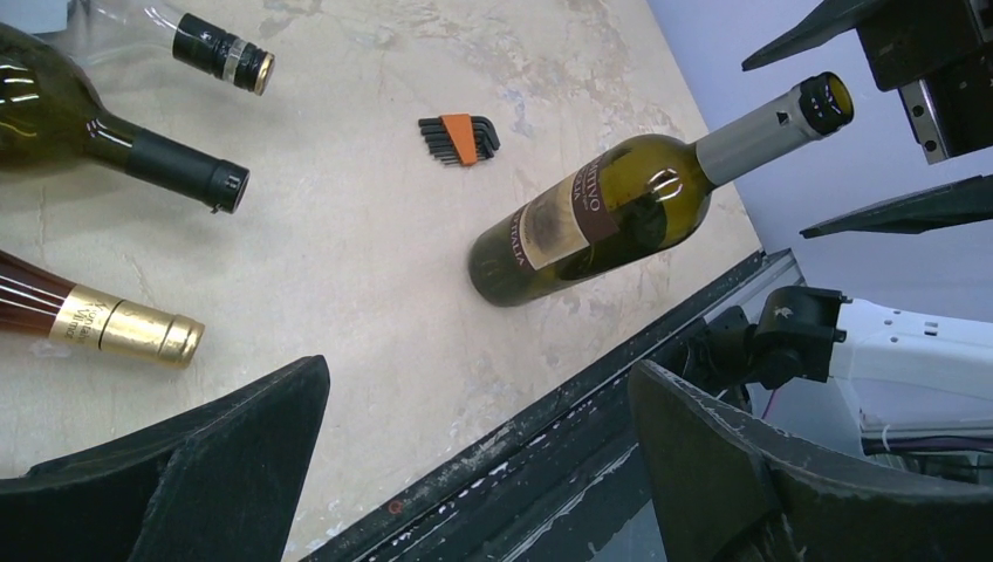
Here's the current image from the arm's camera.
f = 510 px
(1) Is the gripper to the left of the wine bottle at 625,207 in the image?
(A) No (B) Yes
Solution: (B)
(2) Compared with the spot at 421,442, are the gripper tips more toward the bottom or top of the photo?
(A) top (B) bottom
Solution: (A)
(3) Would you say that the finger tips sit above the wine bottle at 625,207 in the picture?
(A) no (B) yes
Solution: (A)
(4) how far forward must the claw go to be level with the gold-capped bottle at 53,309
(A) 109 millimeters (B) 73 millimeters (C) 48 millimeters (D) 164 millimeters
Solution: (B)
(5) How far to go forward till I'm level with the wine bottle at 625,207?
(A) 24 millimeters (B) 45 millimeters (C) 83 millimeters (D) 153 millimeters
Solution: (D)
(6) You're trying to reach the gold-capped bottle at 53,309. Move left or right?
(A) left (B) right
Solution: (A)
